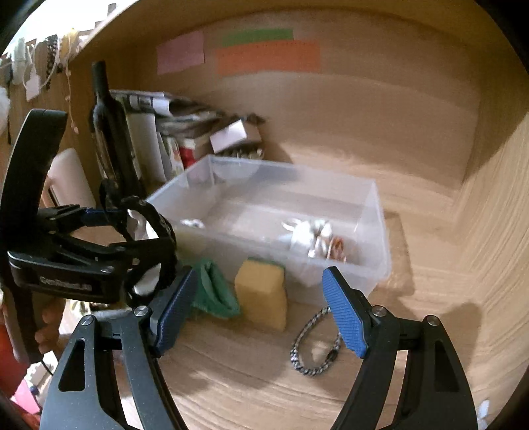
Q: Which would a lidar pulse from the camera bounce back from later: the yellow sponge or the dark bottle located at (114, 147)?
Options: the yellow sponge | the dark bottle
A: the dark bottle
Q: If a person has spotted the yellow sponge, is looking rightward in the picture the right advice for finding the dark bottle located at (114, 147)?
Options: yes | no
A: no
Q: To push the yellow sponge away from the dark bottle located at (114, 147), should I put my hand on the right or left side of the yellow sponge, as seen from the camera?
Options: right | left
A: left
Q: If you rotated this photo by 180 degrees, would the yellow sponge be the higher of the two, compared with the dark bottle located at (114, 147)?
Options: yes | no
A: yes
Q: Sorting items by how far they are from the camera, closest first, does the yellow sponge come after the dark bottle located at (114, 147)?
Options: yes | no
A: no
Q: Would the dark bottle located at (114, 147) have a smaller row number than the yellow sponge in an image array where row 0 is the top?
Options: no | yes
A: yes
